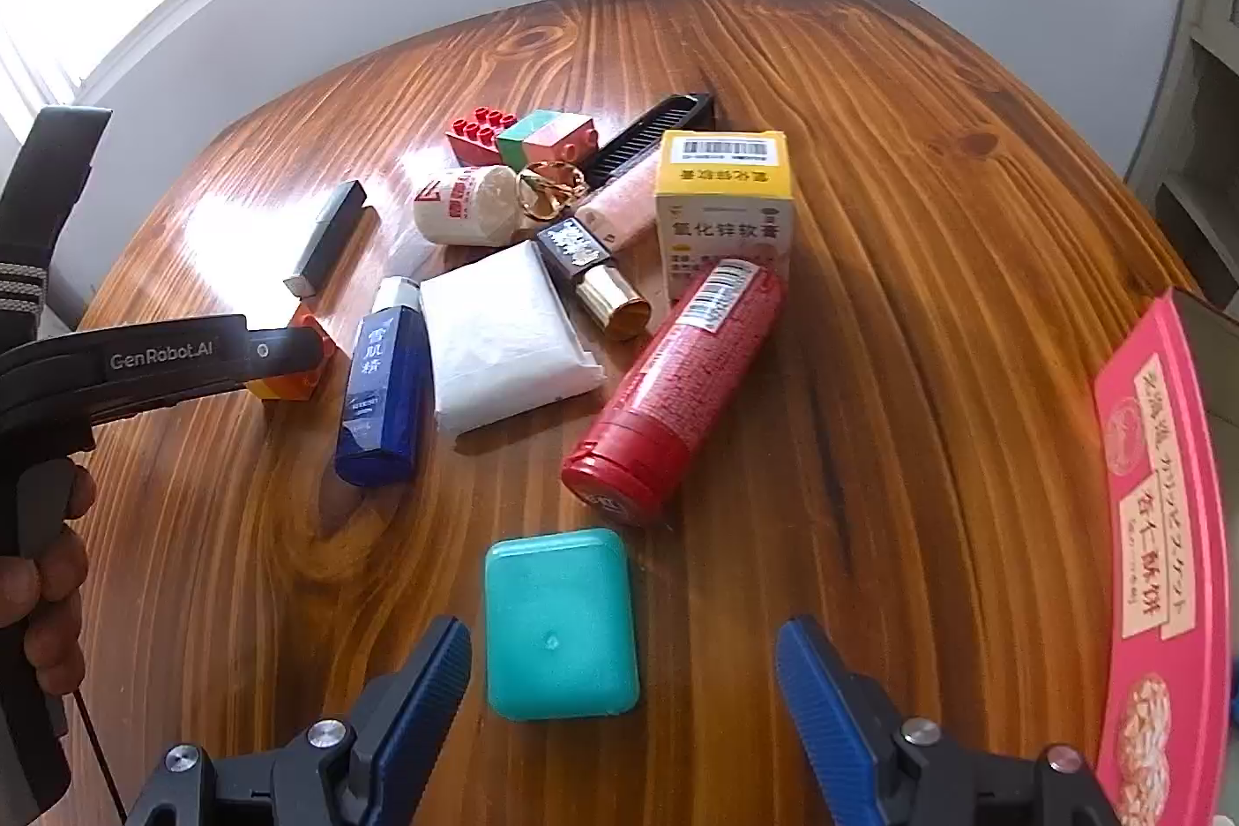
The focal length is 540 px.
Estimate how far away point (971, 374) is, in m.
0.165
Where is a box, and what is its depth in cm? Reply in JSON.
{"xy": [723, 192], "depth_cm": 14.8}
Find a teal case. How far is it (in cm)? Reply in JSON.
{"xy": [562, 654], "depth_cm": 13.2}
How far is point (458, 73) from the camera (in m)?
0.359
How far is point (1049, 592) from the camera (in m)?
0.130
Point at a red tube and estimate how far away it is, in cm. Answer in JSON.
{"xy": [625, 467], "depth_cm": 13.8}
